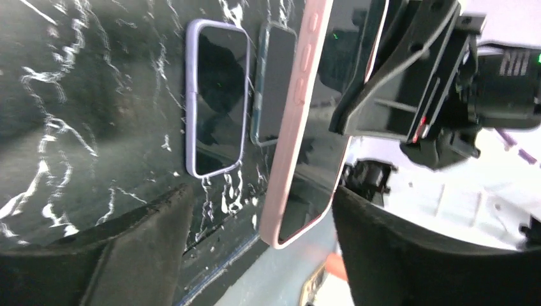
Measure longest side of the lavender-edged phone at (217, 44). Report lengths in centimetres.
approx. 15.4 cm
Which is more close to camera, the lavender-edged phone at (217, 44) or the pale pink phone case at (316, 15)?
the pale pink phone case
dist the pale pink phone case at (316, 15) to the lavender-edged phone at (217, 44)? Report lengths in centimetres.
approx. 16.7 cm
